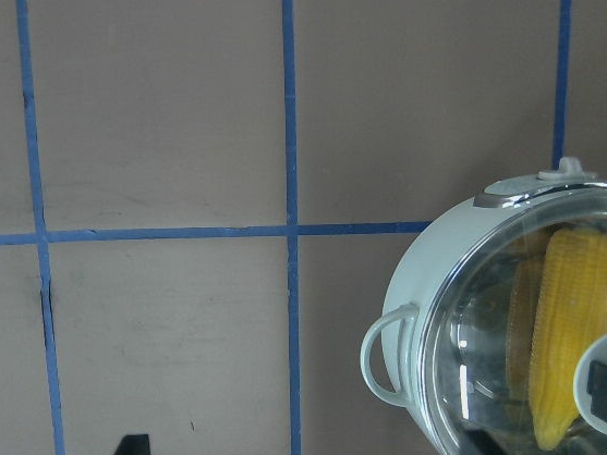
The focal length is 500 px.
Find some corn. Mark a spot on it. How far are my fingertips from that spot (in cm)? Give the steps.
Where the fingertips would meet: at (300, 443), depth ≈ 16.0 cm
Corn: at (571, 307), depth ≈ 38.2 cm
Forward = object depth − fingertip depth = 38.2 − 16.0 = 22.2 cm
Right of the fingertips ≈ 22.2 cm
Down from the fingertips ≈ -2.3 cm
Total distance = √(forward² + right² + down²) = √(22.2² + 22.2² + (-2.3)²) = 31.5 cm
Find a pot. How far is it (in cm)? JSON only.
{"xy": [448, 274], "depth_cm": 34.2}
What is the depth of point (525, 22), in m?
0.440
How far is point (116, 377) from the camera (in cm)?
50.1
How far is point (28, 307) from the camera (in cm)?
49.5
